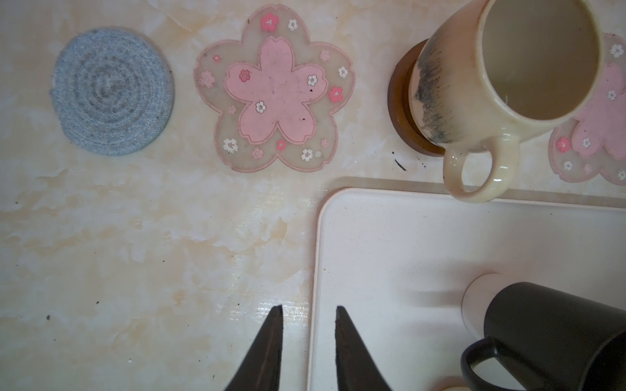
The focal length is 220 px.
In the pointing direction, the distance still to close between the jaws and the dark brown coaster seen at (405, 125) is 156 mm.
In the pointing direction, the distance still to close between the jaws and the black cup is 28 mm.
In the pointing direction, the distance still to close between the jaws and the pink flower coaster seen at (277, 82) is 176 mm.
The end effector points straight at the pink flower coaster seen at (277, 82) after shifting 28 mm to the left and 81 mm up.
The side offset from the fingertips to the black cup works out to 168 mm to the right.
